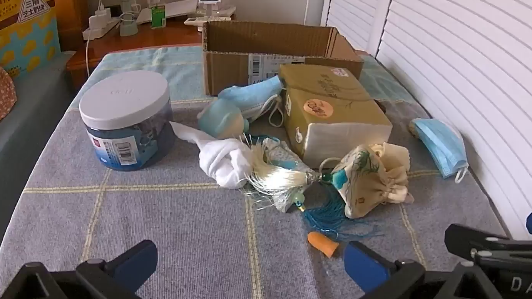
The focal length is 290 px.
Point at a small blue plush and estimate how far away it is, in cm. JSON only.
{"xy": [221, 120], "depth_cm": 28.5}
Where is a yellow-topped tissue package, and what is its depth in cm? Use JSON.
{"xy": [33, 28], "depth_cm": 57.0}
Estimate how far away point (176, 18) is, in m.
0.832
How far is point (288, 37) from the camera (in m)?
0.454
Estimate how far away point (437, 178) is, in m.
0.295
